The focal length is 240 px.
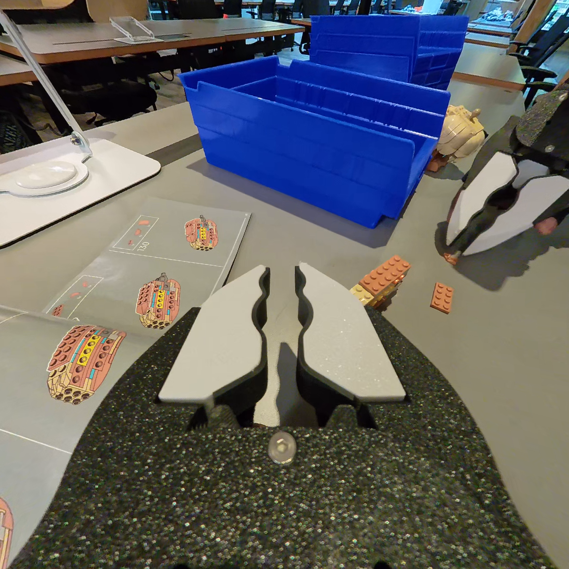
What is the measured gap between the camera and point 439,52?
1.621ft

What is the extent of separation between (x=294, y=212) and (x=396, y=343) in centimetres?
24.8

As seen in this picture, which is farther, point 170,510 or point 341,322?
point 341,322

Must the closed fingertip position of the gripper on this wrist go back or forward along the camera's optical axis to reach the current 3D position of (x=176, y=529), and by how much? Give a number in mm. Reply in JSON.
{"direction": "back", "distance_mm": 105}

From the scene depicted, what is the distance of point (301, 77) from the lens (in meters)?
0.390

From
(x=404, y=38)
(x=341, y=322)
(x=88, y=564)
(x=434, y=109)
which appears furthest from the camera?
(x=404, y=38)

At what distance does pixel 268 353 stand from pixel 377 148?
0.204 metres

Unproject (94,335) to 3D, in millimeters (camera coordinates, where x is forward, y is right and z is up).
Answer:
(143, -114, -31)

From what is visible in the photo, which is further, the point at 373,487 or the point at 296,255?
the point at 296,255

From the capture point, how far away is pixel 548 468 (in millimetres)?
149

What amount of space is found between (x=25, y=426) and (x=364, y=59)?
2.452 feet

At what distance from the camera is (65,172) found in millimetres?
299

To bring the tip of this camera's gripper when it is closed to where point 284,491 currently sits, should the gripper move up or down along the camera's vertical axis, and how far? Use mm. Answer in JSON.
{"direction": "down", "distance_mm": 47}

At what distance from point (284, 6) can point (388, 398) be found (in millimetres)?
6899

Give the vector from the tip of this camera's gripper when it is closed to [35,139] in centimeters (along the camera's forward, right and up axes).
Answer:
(120.2, -140.2, 80.9)

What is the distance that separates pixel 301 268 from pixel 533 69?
2.604 metres

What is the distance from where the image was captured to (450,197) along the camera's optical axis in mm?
347

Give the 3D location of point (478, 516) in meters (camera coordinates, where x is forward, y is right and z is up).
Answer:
(0.041, 0.033, -0.040)

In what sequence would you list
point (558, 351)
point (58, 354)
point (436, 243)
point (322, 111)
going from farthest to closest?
point (322, 111) → point (436, 243) → point (558, 351) → point (58, 354)

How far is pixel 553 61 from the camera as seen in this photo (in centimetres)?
361.2

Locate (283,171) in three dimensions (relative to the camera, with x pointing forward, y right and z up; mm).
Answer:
(296, -2, 140)

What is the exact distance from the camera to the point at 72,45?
3.803 feet

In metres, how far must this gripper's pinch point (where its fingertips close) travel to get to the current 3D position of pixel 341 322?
0.065

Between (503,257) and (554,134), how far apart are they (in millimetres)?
120

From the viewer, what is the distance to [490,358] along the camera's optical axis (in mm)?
193

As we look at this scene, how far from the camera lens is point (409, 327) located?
207 mm

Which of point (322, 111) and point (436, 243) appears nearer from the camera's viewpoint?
point (436, 243)
